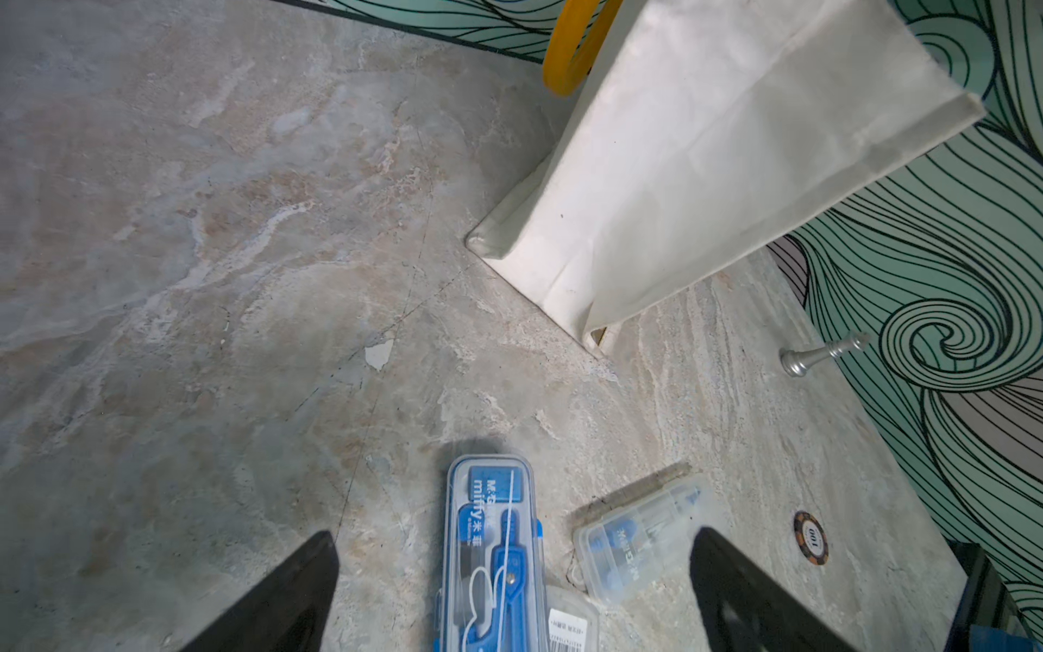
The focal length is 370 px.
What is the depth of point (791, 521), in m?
0.33
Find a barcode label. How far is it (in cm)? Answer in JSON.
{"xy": [566, 628], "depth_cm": 19.8}
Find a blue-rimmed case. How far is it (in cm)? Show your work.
Pixel: (494, 531)
Edge pixels: (443, 553), (542, 553)
Apparent size = 542 − 443 = 99 px
Physical size ≈ 5.2 cm
Distance from the camera = focal length × physical size / apparent size = 370 × 5.2 / 99 = 19.4 cm
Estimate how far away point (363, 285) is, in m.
0.24
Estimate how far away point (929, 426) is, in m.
0.48
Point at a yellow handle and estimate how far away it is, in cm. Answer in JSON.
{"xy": [566, 69], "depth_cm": 25.2}
